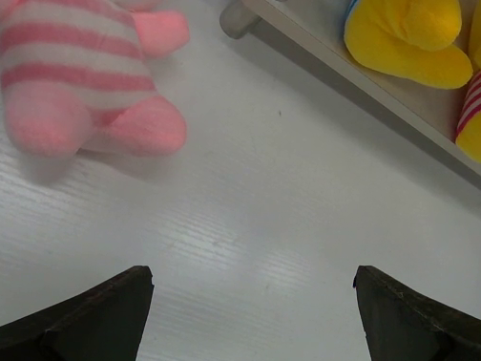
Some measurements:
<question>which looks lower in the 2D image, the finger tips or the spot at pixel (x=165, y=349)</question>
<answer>The spot at pixel (x=165, y=349).</answer>
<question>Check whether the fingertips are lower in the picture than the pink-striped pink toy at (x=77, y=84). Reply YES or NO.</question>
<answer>YES.</answer>
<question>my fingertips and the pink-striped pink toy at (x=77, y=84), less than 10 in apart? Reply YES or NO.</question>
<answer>YES.</answer>
